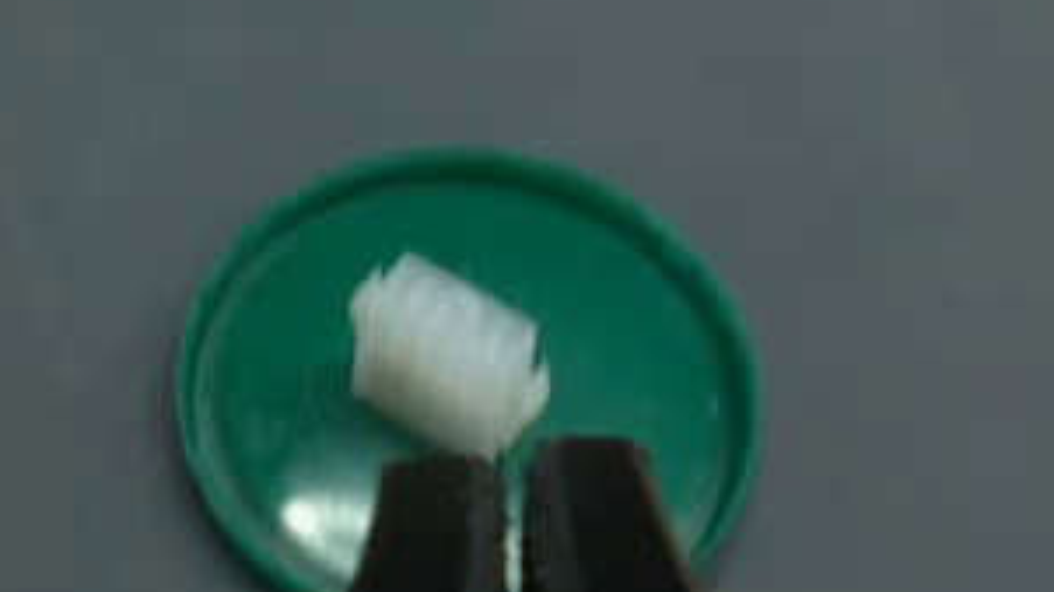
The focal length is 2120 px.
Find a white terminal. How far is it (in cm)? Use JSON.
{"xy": [442, 355], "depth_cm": 30.7}
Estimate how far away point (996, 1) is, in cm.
38.0
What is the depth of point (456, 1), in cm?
38.0
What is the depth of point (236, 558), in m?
0.304
